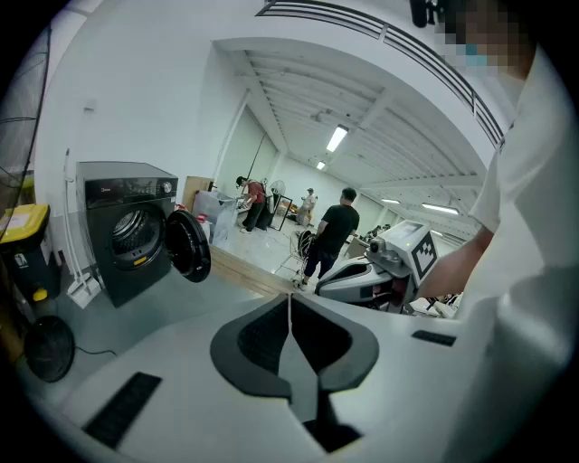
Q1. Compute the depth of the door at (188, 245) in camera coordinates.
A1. I'd say 0.68m.

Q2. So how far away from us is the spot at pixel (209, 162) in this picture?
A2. 1.88m, roughly.

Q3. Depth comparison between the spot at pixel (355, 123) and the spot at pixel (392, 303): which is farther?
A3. The spot at pixel (355, 123) sits farther back.

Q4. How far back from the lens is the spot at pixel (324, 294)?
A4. Somewhere near 0.18m.

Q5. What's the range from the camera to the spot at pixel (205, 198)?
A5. I'd say 1.82m.

